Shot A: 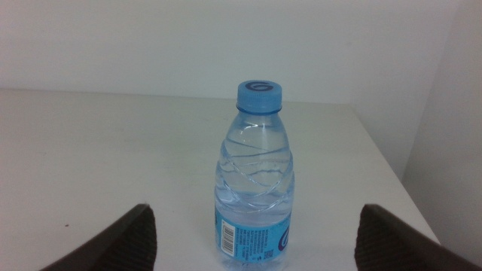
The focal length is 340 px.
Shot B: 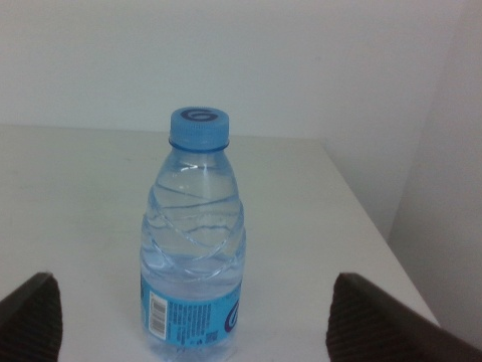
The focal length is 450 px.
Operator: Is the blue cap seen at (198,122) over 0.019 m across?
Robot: Yes
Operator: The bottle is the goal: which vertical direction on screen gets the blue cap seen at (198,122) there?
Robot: Down
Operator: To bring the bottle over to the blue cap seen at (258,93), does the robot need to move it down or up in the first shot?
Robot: Up
